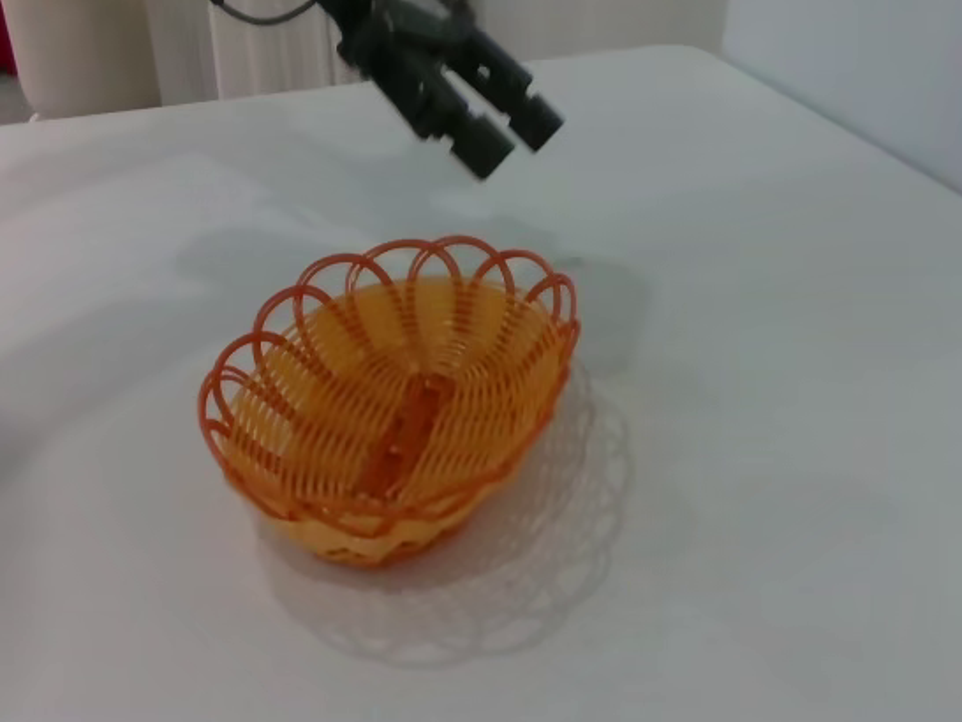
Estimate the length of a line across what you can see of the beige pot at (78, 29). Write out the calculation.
Physical size: about 27.8 cm
Opposite edges: (9, 35), (147, 14)
Size in the image = sqrt((147 - 9)^2 + (35 - 14)^2) = 140 px
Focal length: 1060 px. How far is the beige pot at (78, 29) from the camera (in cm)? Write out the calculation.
Depth = focal length * physical size / size in the image = 1060 * 27.8 / 140 = 210.5 cm
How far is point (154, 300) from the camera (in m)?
0.52
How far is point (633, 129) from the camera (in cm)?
69.0
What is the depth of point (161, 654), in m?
0.33
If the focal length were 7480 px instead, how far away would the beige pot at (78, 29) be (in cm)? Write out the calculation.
Depth = focal length * physical size / size in the image = 7480 * 27.8 / 140 = 1485.3 cm
